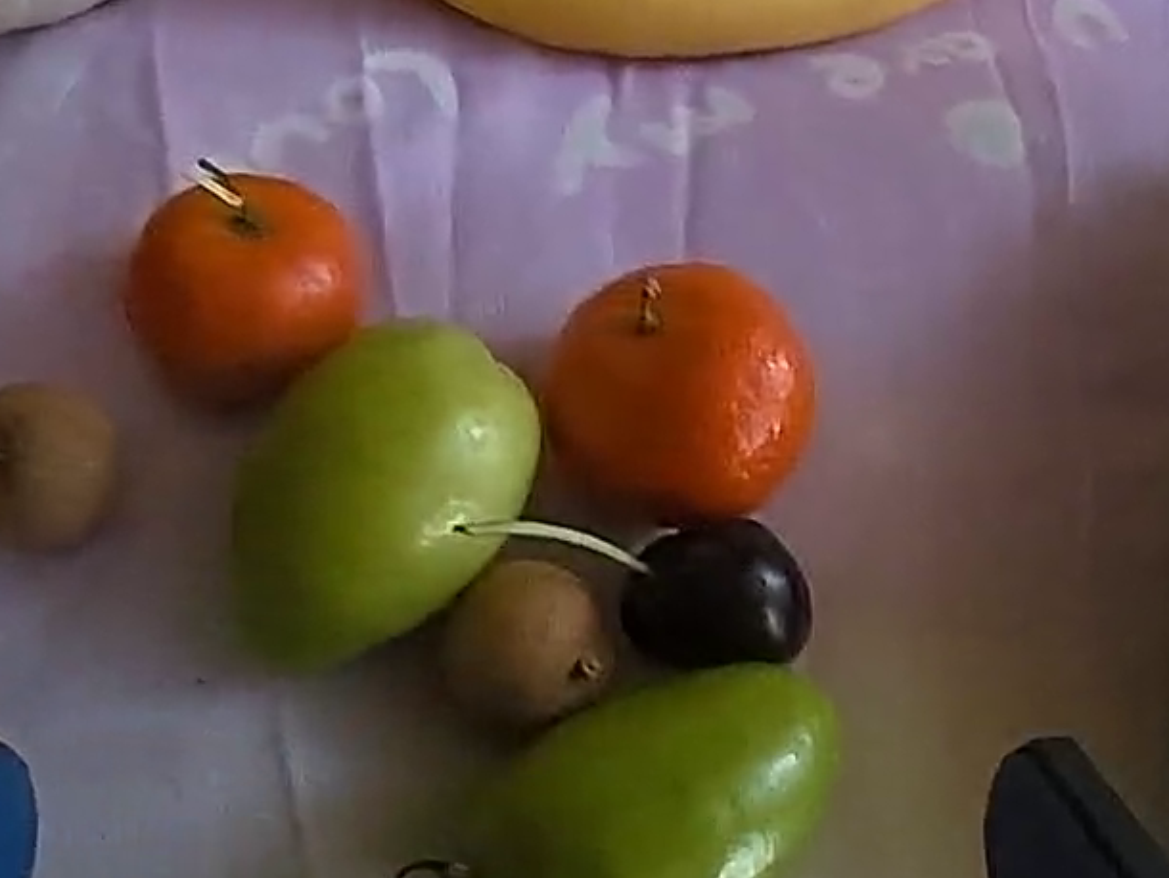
the green fruit at (407, 443) width across - 3.5 centimeters
the green fruit at (407, 443) tip-to-tip length - 5.2 centimeters
the orange at (683, 384) est. width - 4.0 centimeters
